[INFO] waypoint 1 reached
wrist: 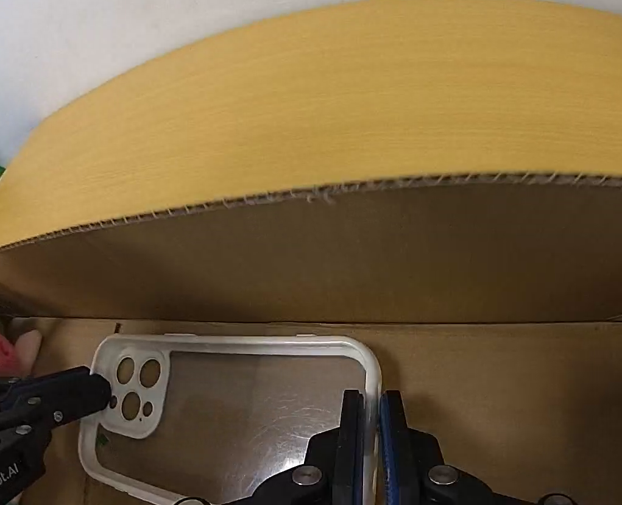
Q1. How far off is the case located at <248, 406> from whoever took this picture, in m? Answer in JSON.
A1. {"result_m": 0.143}

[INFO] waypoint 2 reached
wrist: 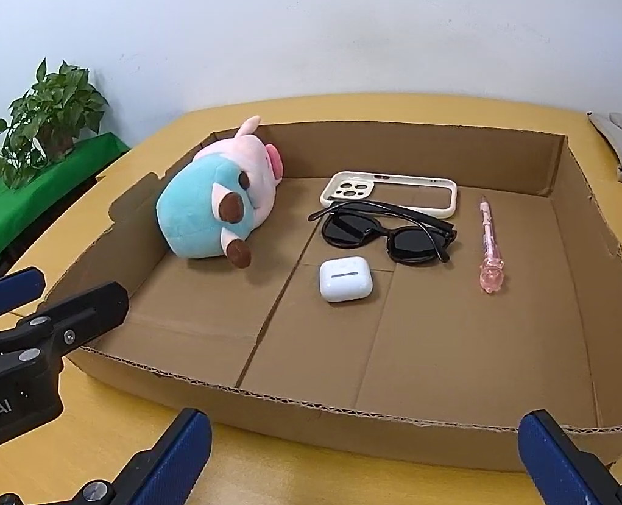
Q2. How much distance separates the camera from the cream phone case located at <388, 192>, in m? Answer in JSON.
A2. {"result_m": 0.435}

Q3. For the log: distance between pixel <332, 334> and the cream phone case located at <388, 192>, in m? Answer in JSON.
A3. {"result_m": 0.207}

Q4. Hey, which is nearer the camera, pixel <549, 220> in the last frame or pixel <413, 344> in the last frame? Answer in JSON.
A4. {"result": "pixel <413, 344> in the last frame"}

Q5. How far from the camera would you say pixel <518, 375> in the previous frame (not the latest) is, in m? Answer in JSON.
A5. {"result_m": 0.125}

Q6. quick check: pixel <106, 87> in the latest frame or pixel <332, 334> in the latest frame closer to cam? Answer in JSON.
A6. {"result": "pixel <332, 334> in the latest frame"}

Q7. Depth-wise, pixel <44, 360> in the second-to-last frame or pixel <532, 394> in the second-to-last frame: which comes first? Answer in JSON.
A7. {"result": "pixel <532, 394> in the second-to-last frame"}

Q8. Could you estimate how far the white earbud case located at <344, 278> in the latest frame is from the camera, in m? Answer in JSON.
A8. {"result_m": 0.313}

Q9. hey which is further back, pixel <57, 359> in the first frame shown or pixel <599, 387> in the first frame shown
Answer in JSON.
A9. {"result": "pixel <57, 359> in the first frame shown"}

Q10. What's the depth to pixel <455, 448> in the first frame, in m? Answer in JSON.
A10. {"result_m": 0.117}

